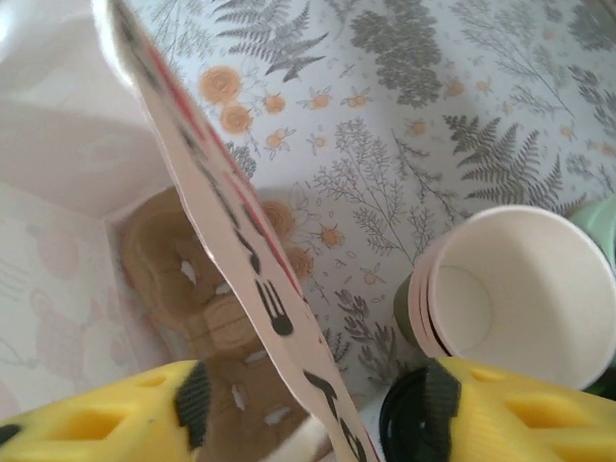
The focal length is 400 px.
Between the loose black lid near (403,429) and pixel (299,56), the lens is nearest to the loose black lid near (403,429).
Of the two, pixel (432,80) and pixel (255,450), the farther is pixel (432,80).
In this image, the depth of pixel (530,261) is roughly 21 cm.
From the look of it, pixel (455,38) is 40 cm from the camera.
Going straight from the loose black lid near (403,429) to pixel (255,450) covers 11 cm.
Seen from the camera, pixel (545,73) lies at a depth of 39 cm.
Pixel (487,173) sits 36 cm from the camera.
